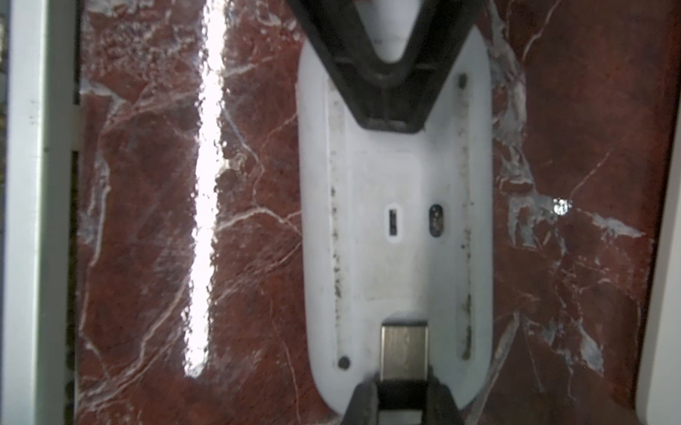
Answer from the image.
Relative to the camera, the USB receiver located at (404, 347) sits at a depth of 93 mm.
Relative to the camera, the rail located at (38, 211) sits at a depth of 122 mm.
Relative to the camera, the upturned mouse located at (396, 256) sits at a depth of 96 mm.
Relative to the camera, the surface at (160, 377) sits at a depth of 127 mm.
